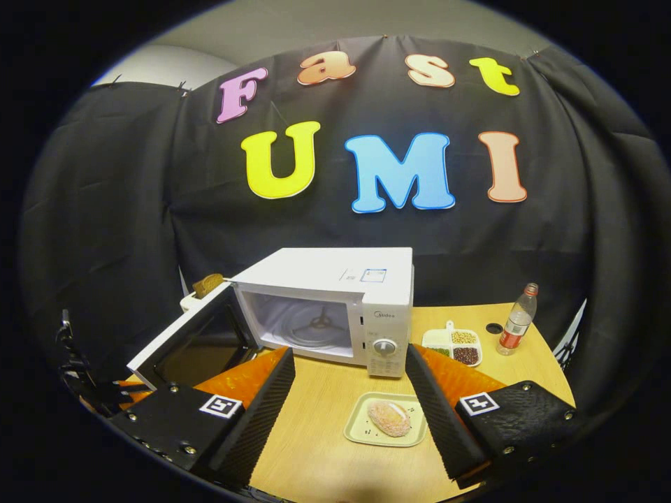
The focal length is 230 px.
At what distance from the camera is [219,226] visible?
79.8 centimetres

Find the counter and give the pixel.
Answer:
(320, 447)

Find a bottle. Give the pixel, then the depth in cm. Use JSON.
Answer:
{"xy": [516, 328], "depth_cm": 33.8}

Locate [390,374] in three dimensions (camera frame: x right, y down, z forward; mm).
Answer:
(106, 279, 370)

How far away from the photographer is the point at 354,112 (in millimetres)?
574

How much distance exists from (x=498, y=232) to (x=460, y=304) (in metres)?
0.309

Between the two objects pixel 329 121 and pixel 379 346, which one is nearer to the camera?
pixel 379 346

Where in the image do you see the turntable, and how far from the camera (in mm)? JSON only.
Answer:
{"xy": [318, 325], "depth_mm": 551}

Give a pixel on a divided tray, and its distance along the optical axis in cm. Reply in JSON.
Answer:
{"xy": [453, 346], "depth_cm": 43.4}

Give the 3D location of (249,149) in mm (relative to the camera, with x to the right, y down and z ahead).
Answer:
(-308, -408, 670)

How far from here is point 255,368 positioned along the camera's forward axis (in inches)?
4.14

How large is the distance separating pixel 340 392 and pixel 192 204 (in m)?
0.931

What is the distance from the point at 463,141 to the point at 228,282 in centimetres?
78.4

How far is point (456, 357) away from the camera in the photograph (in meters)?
0.398

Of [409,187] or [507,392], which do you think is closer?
[507,392]

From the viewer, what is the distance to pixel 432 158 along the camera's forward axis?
565mm

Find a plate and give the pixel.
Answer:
(361, 432)

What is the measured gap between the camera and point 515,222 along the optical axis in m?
0.531

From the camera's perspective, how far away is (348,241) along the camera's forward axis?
27.64 inches

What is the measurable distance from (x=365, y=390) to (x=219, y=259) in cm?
77.9

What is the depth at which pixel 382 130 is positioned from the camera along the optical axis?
57.5 centimetres

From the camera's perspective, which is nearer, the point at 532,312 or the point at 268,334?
the point at 532,312

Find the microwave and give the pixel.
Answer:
[334,304]
